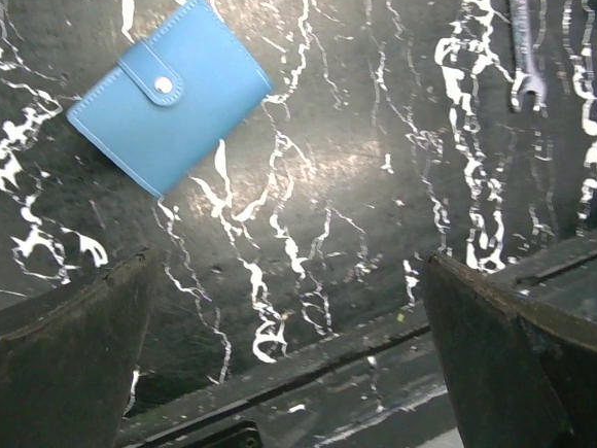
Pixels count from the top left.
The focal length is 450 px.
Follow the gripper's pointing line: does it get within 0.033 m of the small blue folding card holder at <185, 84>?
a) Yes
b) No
b
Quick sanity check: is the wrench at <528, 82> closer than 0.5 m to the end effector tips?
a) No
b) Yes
b
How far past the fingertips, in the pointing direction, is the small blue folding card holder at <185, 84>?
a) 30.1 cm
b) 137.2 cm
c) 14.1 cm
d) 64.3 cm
c
